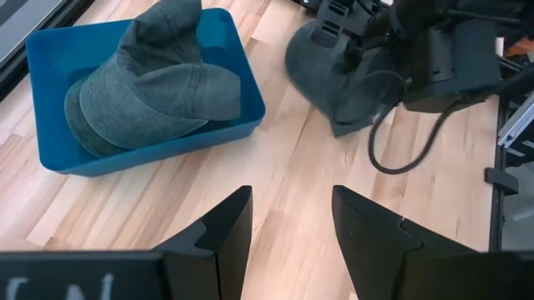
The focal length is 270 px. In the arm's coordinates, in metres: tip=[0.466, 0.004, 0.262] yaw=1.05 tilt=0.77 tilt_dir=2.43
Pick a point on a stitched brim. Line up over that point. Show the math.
Stitched brim: pixel (103, 149)
Spot straight below the gripper: (241, 246)
Error right in the image ≈ -0.181 m
Error up in the image ≈ 0.111 m
Image right, in the arm's axes = (cos(yaw), sin(yaw)) = (cos(1.05), sin(1.05)) = (0.498, 0.867)
Image up, in the arm's axes = (-sin(yaw), cos(yaw)) = (-0.867, 0.498)
Move = error right × image right + error up × image up = -0.181 × (0.498, 0.867) + 0.111 × (-0.867, 0.498) = (-0.186, -0.102) m
Target = tip + move = (0.466, 0.004) + (-0.186, -0.102) = (0.280, -0.098) m
Length of the move = √((-0.186)² + (-0.102)²) = 0.212 m
Already lined up (within 0.02 m)? 0.212 ≥ 0.02, so no
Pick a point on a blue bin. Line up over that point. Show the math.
Blue bin: pixel (69, 50)
Spot straight below the gripper: (241, 246)
Error right in the image ≈ -0.242 m
Error up in the image ≈ 0.236 m
Image right, in the arm's axes = (cos(yaw), sin(yaw)) = (cos(1.05), sin(1.05)) = (0.498, 0.867)
Image up, in the arm's axes = (-sin(yaw), cos(yaw)) = (-0.867, 0.498)
Move = error right × image right + error up × image up = -0.242 × (0.498, 0.867) + 0.236 × (-0.867, 0.498) = (-0.325, -0.092) m
Target = tip + move = (0.466, 0.004) + (-0.325, -0.092) = (0.141, -0.088) m
Length of the move = √((-0.325)² + (-0.092)²) = 0.338 m
Already lined up (within 0.02 m)? 0.338 ≥ 0.02, so no
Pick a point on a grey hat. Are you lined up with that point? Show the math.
Grey hat: pixel (154, 92)
Spot straight below the gripper: (241, 246)
Error right in the image ≈ -0.111 m
Error up in the image ≈ 0.154 m
Image right, in the arm's axes = (cos(yaw), sin(yaw)) = (cos(1.05), sin(1.05)) = (0.498, 0.867)
Image up, in the arm's axes = (-sin(yaw), cos(yaw)) = (-0.867, 0.498)
Move = error right × image right + error up × image up = -0.111 × (0.498, 0.867) + 0.154 × (-0.867, 0.498) = (-0.189, -0.020) m
Target = tip + move = (0.466, 0.004) + (-0.189, -0.020) = (0.277, -0.016) m
Length of the move = √((-0.189)² + (-0.020)²) = 0.190 m
Lined up (within 0.02 m)? 0.190 ≥ 0.02, so no
